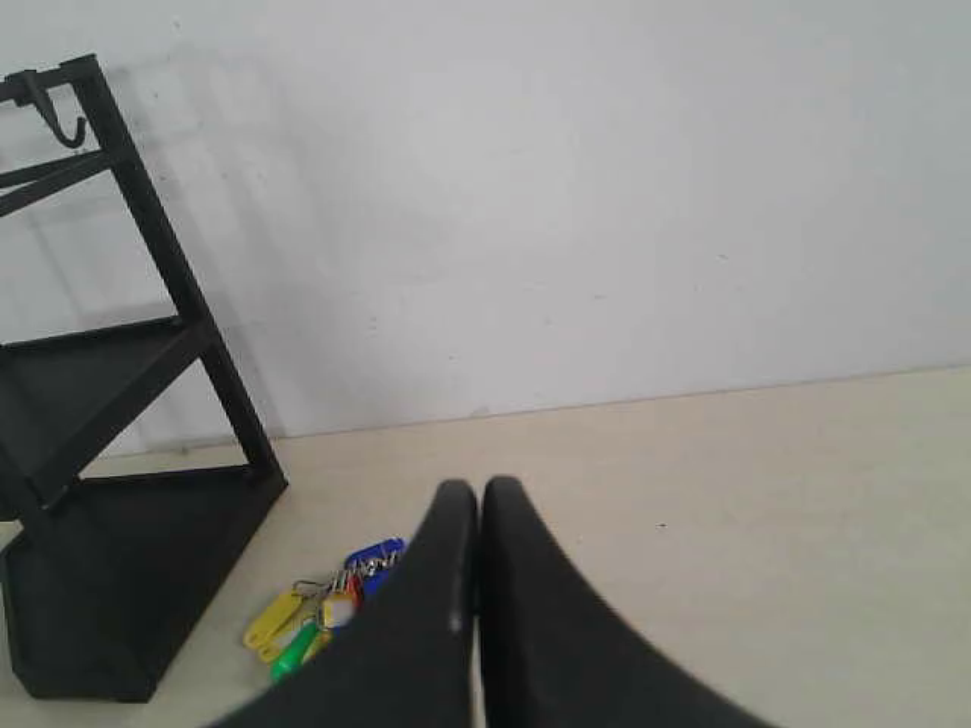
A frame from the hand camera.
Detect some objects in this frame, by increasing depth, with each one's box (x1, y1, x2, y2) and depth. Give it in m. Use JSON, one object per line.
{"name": "colorful key bunch", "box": [243, 538, 405, 681], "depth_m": 0.523}
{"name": "black metal shelf rack", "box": [0, 55, 287, 701], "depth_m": 0.608}

